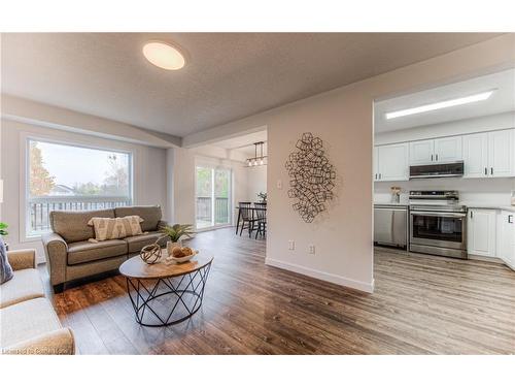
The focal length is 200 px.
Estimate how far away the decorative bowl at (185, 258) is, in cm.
187.5
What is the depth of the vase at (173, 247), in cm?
204.5
